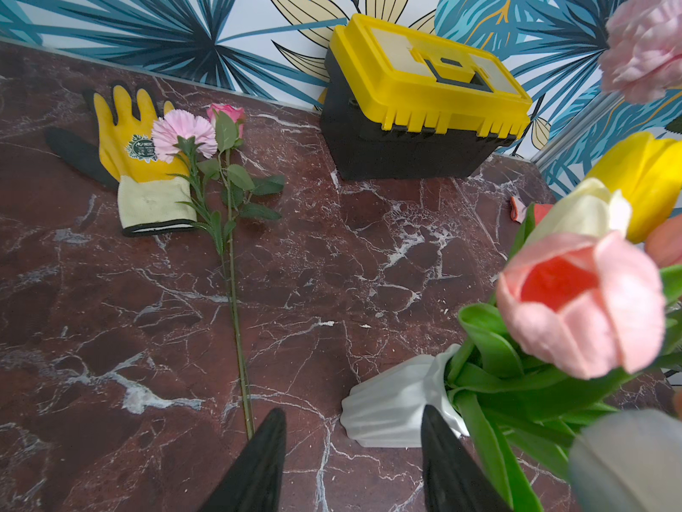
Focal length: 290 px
Operator: Between point (x=232, y=205) and point (x=299, y=17), how far is it?
(1) 31.9 centimeters (2) 22.4 centimeters
Robot: (1) 31.9 centimeters
Operator: Could you estimate how far point (x=550, y=116) is from the camera?
(1) 73.4 centimeters (2) 142.2 centimeters
Robot: (1) 73.4 centimeters
Operator: Quick one: depth of point (x=111, y=272)?
(1) 11.0 centimeters (2) 18.7 centimeters (3) 54.0 centimeters (4) 31.7 centimeters
Robot: (4) 31.7 centimeters
Operator: Estimate the distance from the camera to point (x=515, y=163).
(1) 116.2 centimeters (2) 77.1 centimeters
Robot: (2) 77.1 centimeters
